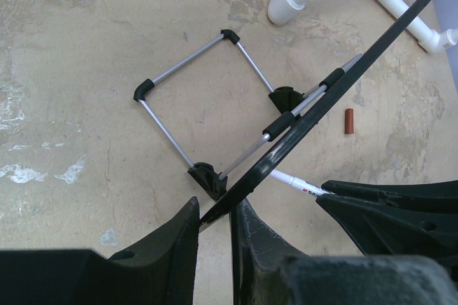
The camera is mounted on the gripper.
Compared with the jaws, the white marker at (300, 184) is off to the right.
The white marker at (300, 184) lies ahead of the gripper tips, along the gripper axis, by 2.4 in.
